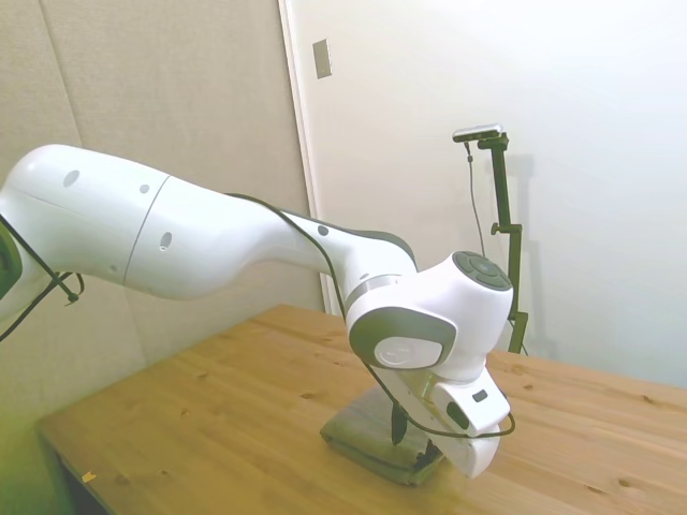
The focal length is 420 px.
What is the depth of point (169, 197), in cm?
34.5
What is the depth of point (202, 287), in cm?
36.7
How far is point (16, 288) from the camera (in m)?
0.33
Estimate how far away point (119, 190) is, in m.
0.33
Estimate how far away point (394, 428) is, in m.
0.62
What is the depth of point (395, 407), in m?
0.61
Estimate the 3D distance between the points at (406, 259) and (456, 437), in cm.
22.4
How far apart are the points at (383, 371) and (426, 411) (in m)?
0.09
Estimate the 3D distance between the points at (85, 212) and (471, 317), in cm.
35.7
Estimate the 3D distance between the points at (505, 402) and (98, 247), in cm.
44.8
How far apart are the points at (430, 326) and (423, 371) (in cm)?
9.9
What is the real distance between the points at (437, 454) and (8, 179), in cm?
54.8
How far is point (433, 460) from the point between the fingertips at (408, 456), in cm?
7.2
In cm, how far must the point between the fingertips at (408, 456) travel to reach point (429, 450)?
7.6
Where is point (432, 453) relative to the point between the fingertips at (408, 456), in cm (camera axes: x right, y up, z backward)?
2.1, 3.5, 6.5
